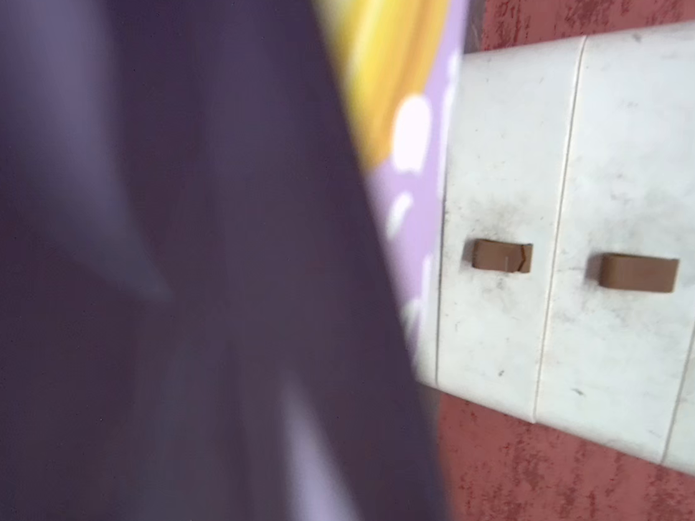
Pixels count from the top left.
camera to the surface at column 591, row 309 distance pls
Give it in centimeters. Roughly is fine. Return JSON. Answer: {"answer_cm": 32}
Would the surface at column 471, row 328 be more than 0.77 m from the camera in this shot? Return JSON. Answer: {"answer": false}
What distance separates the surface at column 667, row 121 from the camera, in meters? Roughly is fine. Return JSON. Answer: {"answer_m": 0.28}
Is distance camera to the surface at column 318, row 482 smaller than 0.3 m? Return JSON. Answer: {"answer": true}
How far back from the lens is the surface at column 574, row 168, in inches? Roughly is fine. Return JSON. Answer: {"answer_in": 12}
